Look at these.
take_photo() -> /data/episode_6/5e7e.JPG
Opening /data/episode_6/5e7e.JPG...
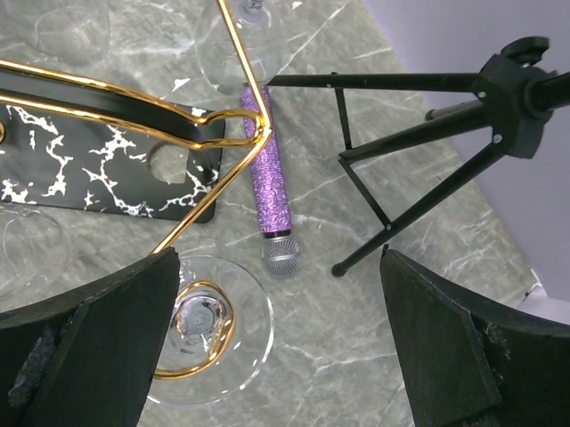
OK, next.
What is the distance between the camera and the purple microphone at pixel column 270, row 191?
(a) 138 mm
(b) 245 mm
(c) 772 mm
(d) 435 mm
d
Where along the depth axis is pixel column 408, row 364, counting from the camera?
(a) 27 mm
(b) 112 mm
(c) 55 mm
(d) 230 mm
b
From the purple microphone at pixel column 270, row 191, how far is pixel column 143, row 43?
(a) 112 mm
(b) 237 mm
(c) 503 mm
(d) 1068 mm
b
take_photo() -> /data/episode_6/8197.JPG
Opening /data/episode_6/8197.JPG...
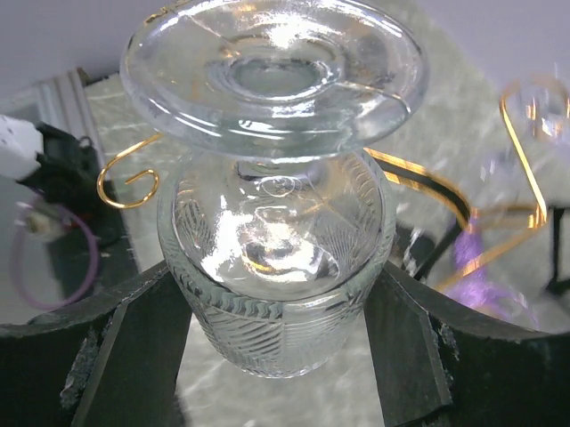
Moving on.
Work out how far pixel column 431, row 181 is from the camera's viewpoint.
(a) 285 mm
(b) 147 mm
a
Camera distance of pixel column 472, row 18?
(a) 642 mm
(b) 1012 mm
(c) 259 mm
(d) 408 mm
a
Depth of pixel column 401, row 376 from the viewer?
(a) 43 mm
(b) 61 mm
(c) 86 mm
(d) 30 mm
c
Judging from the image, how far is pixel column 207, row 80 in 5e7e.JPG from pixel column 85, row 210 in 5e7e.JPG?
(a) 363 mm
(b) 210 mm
b
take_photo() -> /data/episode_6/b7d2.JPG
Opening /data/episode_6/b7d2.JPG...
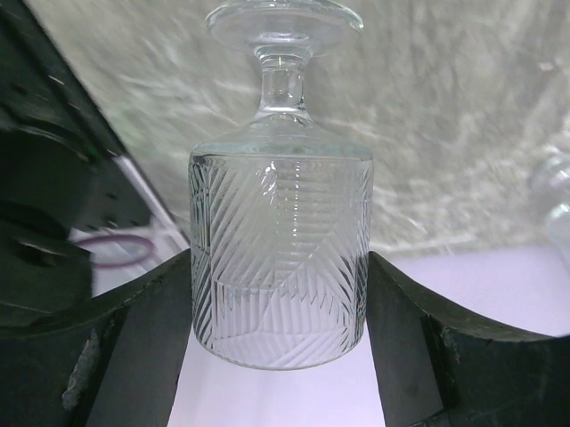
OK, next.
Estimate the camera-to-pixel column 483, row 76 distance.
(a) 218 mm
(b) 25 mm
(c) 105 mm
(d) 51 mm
a
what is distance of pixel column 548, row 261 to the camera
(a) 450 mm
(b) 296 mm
a
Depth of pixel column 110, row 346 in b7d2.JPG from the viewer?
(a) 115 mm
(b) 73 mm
b
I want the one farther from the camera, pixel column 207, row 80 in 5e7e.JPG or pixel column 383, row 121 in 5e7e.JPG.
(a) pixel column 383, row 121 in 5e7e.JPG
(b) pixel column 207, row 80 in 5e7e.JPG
a
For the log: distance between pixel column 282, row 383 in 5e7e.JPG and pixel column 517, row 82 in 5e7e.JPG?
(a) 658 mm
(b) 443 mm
b
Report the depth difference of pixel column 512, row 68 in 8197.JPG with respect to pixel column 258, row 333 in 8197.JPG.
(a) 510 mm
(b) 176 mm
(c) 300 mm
a
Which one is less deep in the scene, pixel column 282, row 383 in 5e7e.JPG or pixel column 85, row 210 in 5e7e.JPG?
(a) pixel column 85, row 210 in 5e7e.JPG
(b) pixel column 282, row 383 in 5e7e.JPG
a
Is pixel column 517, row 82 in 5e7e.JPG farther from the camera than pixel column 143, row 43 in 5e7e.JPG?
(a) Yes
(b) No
b
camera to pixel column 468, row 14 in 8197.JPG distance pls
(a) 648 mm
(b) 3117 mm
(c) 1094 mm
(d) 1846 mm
a
